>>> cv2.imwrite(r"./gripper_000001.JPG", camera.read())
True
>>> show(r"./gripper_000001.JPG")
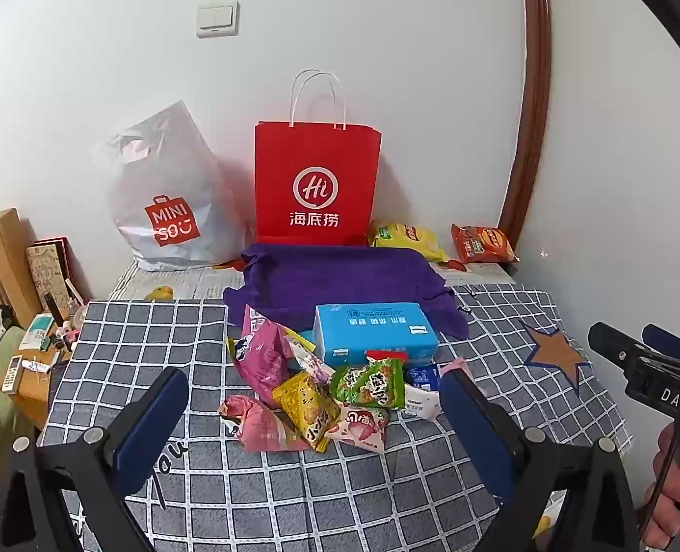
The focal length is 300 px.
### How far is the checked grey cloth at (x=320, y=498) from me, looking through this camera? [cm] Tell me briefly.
Somewhere near 24.0 centimetres.

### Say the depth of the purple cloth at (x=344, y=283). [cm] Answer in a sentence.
The depth is 56.2 centimetres.

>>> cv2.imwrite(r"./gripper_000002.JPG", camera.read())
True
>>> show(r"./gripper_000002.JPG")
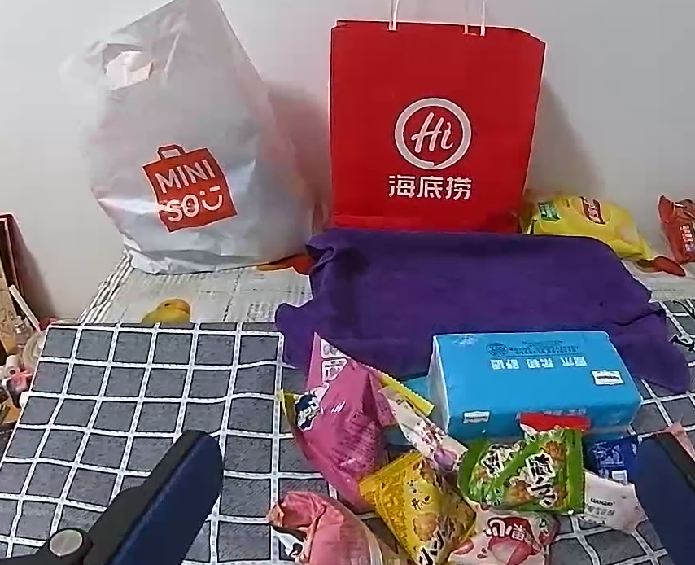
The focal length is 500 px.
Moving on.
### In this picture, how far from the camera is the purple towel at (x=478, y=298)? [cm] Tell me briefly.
Close to 53.0 centimetres.

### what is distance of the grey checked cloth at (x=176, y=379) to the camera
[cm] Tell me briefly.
Estimated at 43.4 centimetres.

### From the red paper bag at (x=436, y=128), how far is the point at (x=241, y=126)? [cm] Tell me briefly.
About 21.1 centimetres.

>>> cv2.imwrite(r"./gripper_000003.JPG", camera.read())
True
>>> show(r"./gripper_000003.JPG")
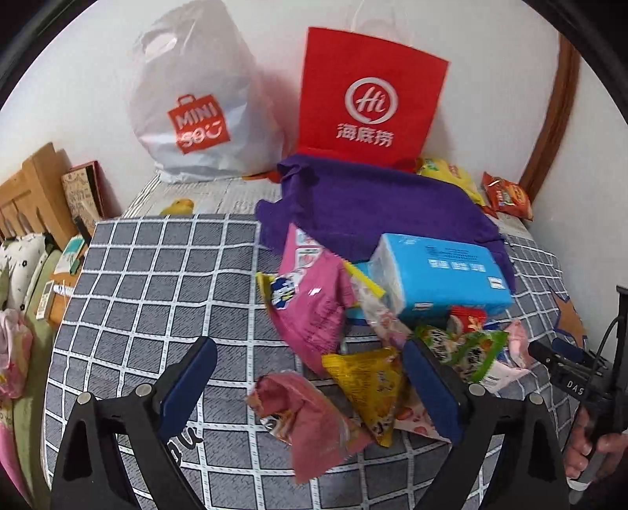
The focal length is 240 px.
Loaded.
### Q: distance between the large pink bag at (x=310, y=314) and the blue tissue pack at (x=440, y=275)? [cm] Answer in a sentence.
It comes to 12.7 centimetres.

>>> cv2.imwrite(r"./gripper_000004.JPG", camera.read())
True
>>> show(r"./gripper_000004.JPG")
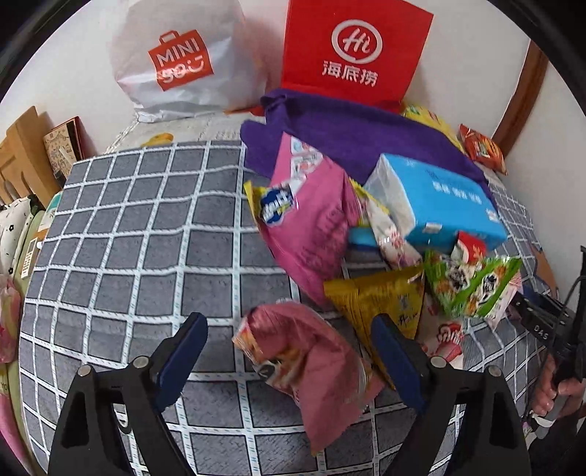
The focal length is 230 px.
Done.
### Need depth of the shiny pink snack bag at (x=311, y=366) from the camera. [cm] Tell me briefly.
Roughly 8.9 centimetres.

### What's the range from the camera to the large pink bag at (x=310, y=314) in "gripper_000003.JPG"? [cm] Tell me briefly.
18.4 centimetres or so.

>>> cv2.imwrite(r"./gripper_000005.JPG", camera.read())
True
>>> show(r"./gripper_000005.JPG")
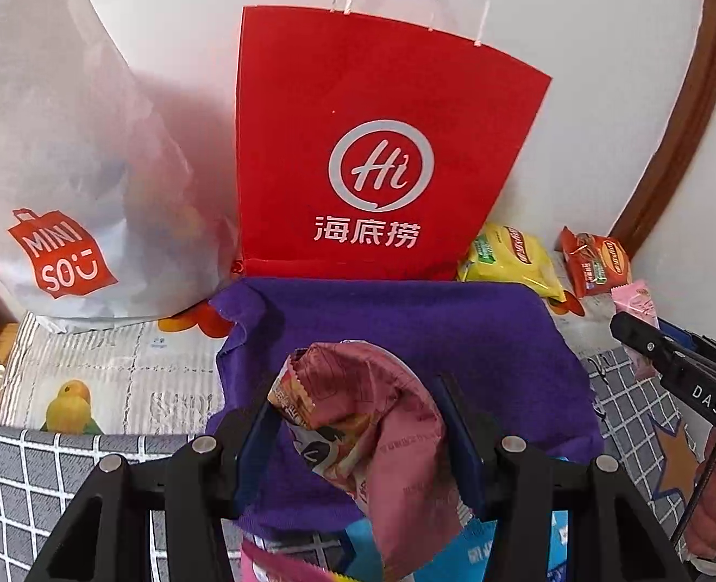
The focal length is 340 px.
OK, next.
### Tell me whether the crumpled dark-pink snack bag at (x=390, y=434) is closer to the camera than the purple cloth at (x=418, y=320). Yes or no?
Yes

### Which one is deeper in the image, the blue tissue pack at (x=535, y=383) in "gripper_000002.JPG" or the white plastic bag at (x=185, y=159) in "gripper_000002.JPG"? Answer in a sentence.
I think the white plastic bag.

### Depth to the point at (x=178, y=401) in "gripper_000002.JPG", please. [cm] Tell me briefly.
Roughly 41.3 centimetres from the viewpoint.

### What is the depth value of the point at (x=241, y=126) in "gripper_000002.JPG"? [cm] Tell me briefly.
Roughly 48.6 centimetres from the viewpoint.

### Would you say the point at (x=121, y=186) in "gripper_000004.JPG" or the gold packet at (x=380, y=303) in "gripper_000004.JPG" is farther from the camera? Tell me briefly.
Farther: the point at (x=121, y=186) in "gripper_000004.JPG"

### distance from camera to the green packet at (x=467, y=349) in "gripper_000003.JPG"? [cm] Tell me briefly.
Depth: 15.1 centimetres.

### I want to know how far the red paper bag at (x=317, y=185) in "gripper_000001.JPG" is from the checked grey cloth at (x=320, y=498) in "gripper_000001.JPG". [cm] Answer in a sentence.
It's about 50.0 centimetres.

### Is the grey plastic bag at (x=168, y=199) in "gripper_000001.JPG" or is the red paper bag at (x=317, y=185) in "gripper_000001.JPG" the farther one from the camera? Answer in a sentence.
The red paper bag is deeper.

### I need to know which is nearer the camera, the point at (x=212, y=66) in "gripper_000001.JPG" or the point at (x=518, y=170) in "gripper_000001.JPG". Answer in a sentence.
That's the point at (x=212, y=66) in "gripper_000001.JPG".

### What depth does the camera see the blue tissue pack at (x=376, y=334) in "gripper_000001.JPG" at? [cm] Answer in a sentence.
The blue tissue pack at (x=376, y=334) in "gripper_000001.JPG" sits about 37.6 centimetres away.

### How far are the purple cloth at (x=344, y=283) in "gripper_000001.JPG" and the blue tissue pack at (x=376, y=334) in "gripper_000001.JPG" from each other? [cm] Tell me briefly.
19.9 centimetres

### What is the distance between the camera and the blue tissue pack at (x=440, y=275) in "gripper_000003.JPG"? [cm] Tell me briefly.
About 20.4 centimetres from the camera.

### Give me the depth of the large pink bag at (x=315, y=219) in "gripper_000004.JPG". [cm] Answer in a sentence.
The large pink bag at (x=315, y=219) in "gripper_000004.JPG" sits about 13.8 centimetres away.

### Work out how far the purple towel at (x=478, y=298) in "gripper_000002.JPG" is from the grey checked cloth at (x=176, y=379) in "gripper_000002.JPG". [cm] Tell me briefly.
32.2 centimetres

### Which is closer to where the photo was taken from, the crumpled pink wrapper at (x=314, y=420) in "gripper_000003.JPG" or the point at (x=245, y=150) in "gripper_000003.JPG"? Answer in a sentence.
The crumpled pink wrapper at (x=314, y=420) in "gripper_000003.JPG" is the nearer one.

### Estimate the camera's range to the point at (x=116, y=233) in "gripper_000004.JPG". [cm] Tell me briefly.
16.8 centimetres or so.

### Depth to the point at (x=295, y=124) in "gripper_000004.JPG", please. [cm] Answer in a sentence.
The depth is 28.9 centimetres.

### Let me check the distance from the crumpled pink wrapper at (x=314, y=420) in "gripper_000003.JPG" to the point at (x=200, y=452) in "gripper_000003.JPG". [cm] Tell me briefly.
Best guess: 10.5 centimetres.

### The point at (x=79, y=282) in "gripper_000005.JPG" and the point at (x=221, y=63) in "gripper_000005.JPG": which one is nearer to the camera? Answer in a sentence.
That would be the point at (x=79, y=282) in "gripper_000005.JPG".

